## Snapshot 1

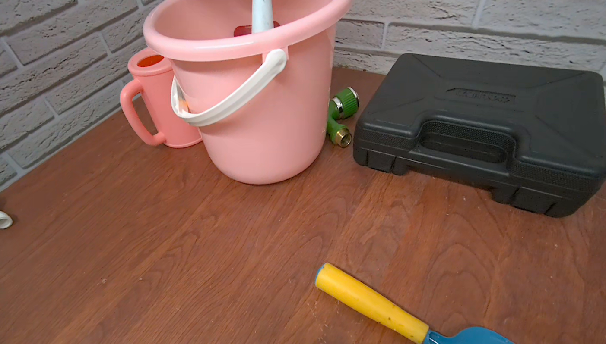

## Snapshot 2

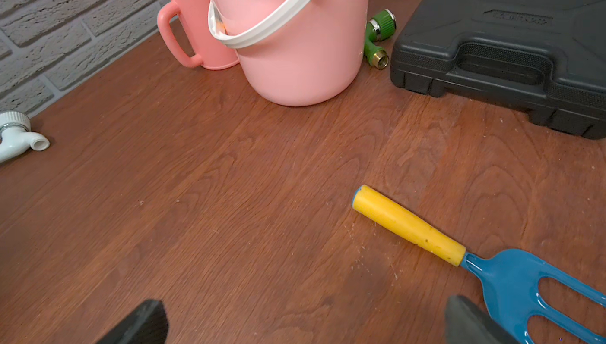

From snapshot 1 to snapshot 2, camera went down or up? Down.
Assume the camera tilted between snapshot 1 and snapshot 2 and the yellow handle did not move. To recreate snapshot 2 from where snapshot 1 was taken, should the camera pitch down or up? Down.
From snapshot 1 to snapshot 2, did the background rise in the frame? Yes.
